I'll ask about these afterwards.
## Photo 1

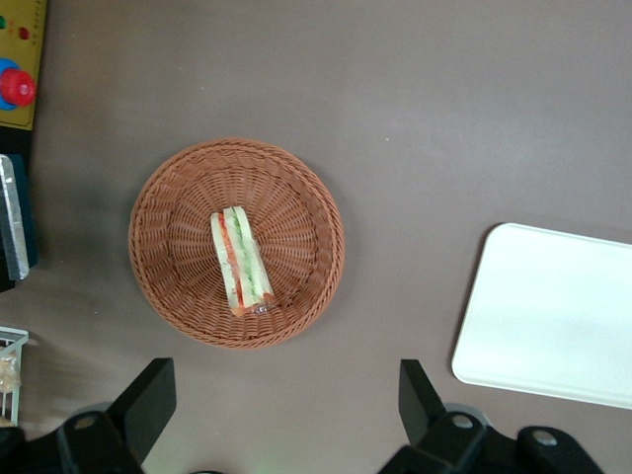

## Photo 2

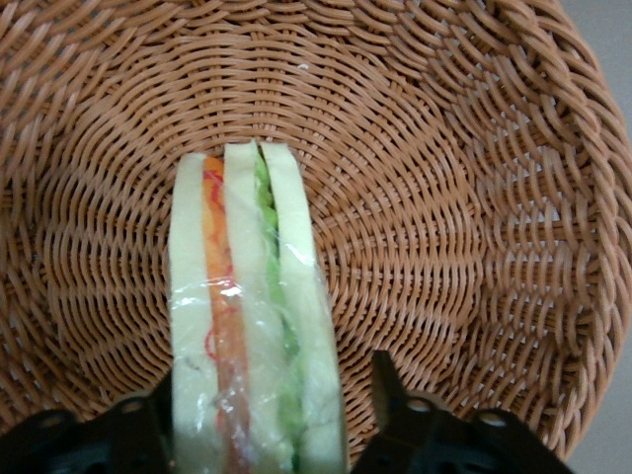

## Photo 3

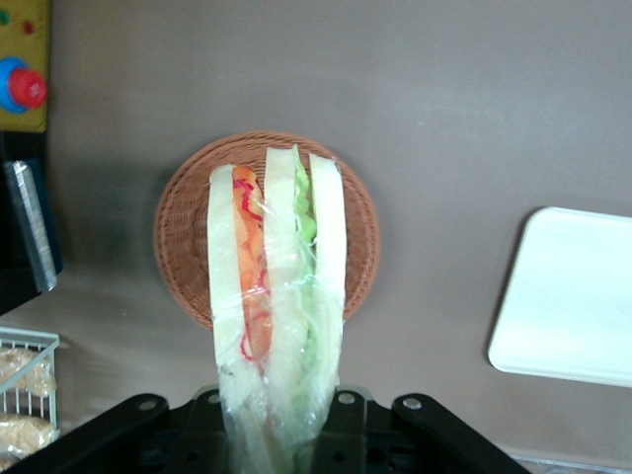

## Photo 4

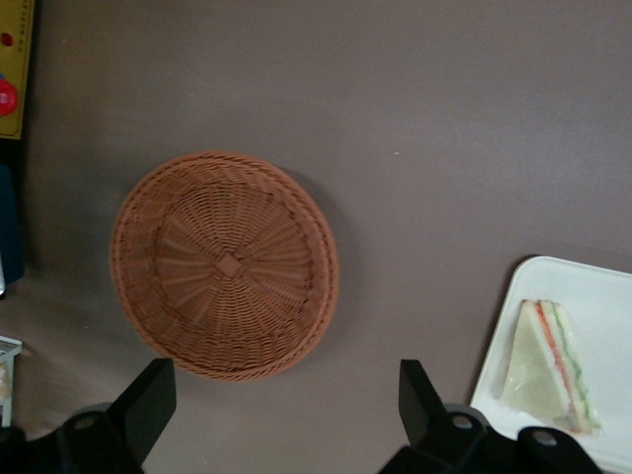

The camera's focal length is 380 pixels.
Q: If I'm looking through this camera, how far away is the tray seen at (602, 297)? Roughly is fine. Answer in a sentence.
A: The tray seen at (602, 297) has a depth from the camera of 473 mm.
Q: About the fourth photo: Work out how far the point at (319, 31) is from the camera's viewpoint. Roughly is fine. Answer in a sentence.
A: The point at (319, 31) is at a depth of 451 mm.
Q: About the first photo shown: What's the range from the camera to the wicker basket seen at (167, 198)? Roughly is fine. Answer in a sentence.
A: The scene depth at the wicker basket seen at (167, 198) is 533 mm.
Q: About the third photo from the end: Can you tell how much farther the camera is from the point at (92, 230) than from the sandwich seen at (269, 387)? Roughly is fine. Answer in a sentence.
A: Relative to the camera, the point at (92, 230) is deeper than the sandwich seen at (269, 387) by 72 mm.
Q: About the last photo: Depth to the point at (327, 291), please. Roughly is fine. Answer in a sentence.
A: The camera sees the point at (327, 291) at a depth of 454 mm.
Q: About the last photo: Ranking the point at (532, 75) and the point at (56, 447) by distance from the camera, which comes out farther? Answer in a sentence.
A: Of the point at (532, 75) and the point at (56, 447), the one with the larger depth is the point at (532, 75).
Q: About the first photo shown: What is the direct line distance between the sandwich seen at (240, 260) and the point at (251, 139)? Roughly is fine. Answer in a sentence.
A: Taking depth into account, the sandwich seen at (240, 260) and the point at (251, 139) are 156 mm apart.
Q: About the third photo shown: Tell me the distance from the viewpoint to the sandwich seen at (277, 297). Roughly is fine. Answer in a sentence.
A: In camera coordinates, the sandwich seen at (277, 297) has a depth of 111 mm.
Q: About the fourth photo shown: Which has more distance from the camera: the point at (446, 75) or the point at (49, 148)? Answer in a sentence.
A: Given the point at (49, 148) and the point at (446, 75), the farther one from the lens is the point at (49, 148).
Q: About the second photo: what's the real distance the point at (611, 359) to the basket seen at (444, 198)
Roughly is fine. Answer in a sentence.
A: The 3D distance between the point at (611, 359) and the basket seen at (444, 198) comes to 91 mm.
